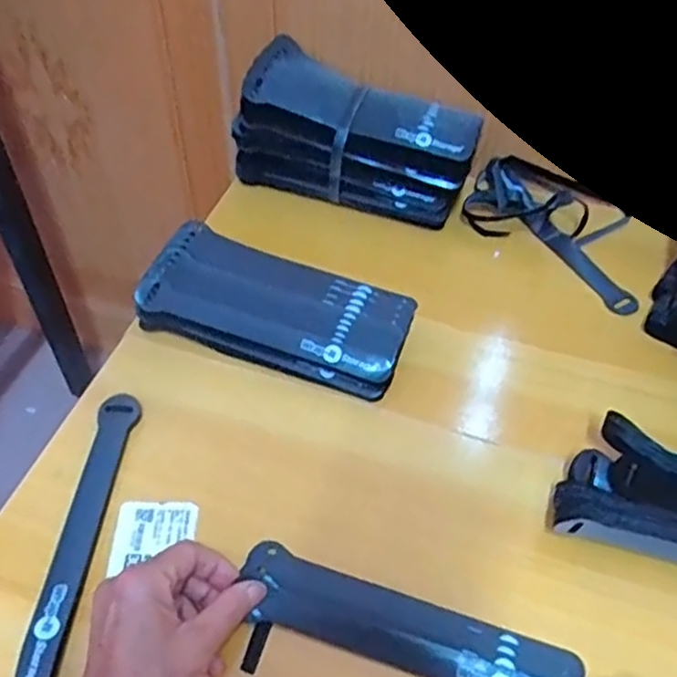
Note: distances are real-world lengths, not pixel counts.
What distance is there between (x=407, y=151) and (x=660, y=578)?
14.73 inches

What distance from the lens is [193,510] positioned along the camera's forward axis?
1.434 feet

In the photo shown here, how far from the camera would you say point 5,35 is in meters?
0.732

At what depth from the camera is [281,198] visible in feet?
2.167

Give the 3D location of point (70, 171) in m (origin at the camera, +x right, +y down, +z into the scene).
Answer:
(-0.341, -0.213, 0.873)

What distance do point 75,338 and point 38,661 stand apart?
2.349 feet

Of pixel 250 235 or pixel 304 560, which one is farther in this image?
pixel 250 235

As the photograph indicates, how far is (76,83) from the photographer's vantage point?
0.774m

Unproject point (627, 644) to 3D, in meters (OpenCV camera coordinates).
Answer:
(0.168, 0.178, 0.399)

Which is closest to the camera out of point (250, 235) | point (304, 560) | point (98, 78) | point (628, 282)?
point (304, 560)

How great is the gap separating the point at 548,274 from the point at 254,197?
11.16 inches

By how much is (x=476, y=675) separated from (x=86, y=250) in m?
0.796

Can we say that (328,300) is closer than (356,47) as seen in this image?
Yes

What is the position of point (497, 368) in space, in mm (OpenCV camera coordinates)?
(126, 24, 543)

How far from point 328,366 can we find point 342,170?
0.200m

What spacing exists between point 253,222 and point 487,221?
0.224 metres

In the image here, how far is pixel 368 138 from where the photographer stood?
0.584 meters

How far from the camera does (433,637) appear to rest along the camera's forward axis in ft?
1.295

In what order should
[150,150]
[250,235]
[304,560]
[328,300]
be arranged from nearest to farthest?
[304,560]
[328,300]
[250,235]
[150,150]

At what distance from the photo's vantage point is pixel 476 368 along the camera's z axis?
542 mm

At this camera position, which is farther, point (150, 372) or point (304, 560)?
point (150, 372)

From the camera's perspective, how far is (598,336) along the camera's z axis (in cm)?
56.4

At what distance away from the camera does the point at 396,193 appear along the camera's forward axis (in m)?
0.609
